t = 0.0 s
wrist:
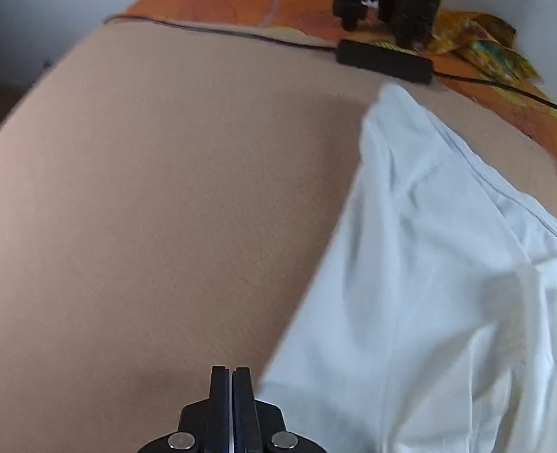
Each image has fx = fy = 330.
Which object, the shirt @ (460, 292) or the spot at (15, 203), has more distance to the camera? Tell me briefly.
Probably the spot at (15, 203).
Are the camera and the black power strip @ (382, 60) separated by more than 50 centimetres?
no
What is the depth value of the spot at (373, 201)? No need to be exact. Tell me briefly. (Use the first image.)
It's about 15 centimetres away.
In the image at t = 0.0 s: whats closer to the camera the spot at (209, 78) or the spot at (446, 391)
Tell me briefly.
The closer one is the spot at (446, 391).
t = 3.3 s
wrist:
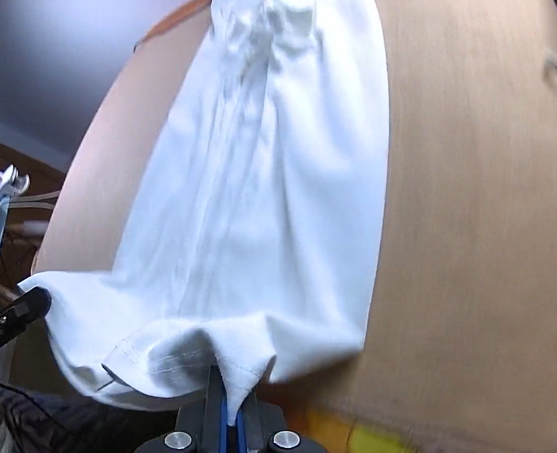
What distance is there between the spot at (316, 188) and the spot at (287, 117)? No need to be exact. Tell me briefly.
Roughly 6 centimetres.
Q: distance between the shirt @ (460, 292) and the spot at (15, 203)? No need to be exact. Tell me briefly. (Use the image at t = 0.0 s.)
Straight line: 29 centimetres.
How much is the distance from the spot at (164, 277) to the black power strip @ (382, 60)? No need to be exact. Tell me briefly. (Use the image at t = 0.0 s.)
I'd say 20 centimetres.
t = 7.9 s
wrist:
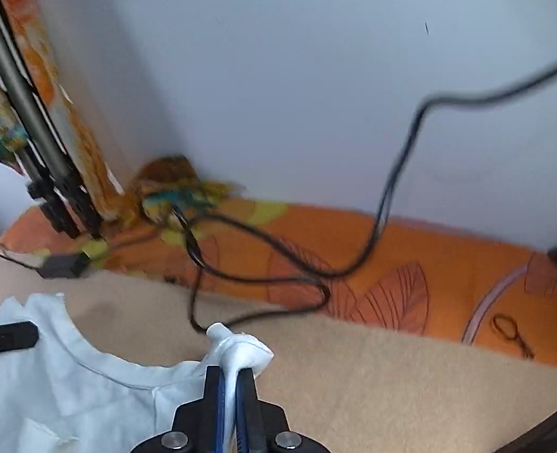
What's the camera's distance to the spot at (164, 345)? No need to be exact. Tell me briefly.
I'd say 17 centimetres.
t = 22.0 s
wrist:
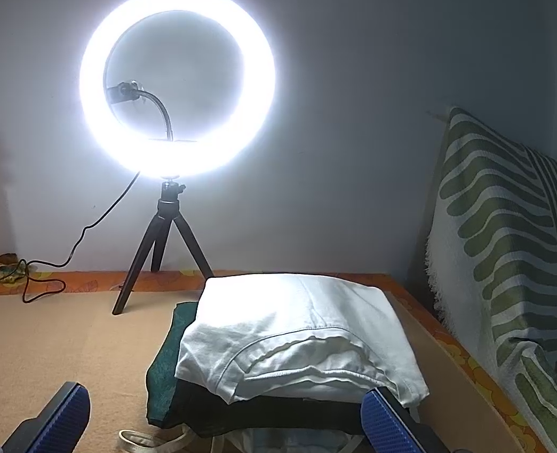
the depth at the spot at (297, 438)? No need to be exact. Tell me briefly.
The depth is 27 centimetres.
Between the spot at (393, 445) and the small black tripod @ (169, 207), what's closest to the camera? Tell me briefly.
It looks like the spot at (393, 445) is nearer.
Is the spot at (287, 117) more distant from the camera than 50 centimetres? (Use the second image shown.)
no
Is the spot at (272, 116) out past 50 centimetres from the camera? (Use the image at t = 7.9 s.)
no
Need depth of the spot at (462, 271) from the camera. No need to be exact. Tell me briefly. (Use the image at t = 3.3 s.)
Estimated at 12 centimetres.
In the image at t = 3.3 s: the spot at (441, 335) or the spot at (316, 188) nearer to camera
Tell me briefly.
That's the spot at (441, 335).
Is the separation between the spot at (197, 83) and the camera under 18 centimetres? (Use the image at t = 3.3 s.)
no
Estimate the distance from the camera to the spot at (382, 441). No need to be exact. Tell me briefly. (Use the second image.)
Approximately 11 centimetres.
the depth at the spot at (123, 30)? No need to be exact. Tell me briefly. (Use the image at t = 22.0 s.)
I'd estimate 31 centimetres.
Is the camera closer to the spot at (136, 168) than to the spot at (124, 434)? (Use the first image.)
no
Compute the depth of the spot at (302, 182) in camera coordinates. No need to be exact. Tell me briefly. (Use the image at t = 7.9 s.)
Around 24 centimetres.
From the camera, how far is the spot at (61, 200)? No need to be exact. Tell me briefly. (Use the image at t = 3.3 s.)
Maybe 45 centimetres.
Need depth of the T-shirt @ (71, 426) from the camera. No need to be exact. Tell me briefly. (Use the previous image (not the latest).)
I'd estimate 13 centimetres.
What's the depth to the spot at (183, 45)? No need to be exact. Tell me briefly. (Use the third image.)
The depth is 19 centimetres.
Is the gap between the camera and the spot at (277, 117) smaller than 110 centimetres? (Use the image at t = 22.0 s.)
yes
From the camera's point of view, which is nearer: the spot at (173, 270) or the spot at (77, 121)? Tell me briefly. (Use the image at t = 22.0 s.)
The spot at (77, 121) is nearer the lens.
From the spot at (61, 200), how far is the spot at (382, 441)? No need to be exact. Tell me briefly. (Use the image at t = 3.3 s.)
They're about 54 centimetres apart.
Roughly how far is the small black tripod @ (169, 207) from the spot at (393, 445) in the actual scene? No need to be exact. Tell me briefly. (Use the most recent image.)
It's about 44 centimetres.
